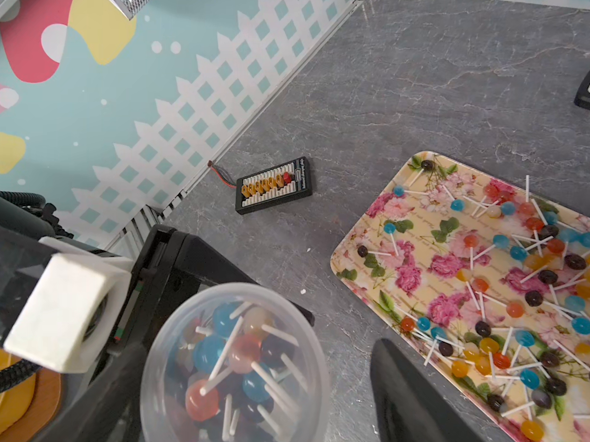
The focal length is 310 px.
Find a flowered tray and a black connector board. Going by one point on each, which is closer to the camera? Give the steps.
Flowered tray: pixel (405, 284), depth ≈ 39.5 cm
Black connector board: pixel (279, 184), depth ≈ 59.1 cm
Depths: 39.5 < 59.1
Answer: flowered tray
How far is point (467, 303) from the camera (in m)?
0.355
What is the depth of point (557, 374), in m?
0.292
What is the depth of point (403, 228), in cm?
43.1
